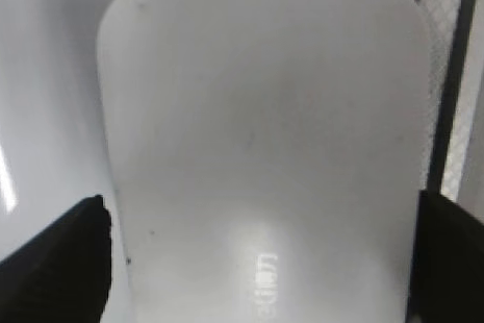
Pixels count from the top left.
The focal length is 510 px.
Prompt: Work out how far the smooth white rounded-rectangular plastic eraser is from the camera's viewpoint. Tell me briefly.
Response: The depth is 10.4 centimetres.

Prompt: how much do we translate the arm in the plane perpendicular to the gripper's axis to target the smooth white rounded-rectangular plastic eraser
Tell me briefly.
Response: Adjust 0.1 centimetres to the right and 2.1 centimetres up.

